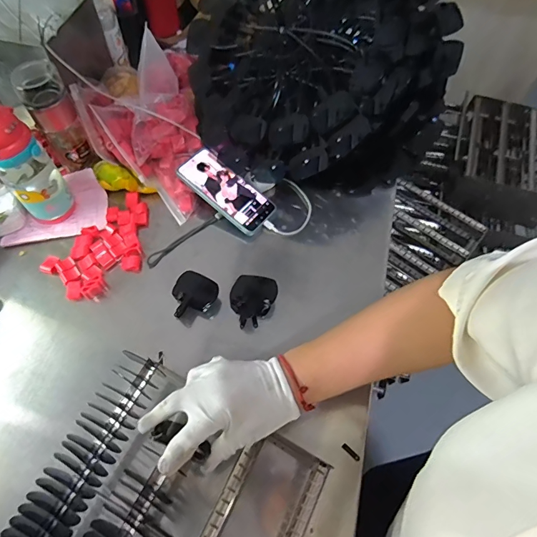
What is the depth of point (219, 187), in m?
0.628
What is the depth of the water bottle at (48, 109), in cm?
61.9
